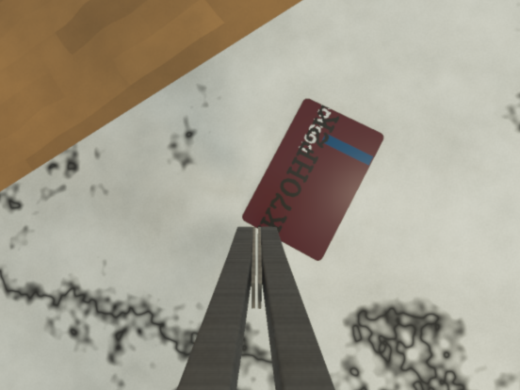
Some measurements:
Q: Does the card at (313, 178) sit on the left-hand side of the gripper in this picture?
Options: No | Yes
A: No
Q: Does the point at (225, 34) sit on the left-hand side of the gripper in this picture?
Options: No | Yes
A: Yes
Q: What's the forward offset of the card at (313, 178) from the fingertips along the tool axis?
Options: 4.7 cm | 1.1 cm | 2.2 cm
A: 4.7 cm
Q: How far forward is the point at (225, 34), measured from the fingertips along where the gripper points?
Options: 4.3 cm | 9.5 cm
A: 9.5 cm
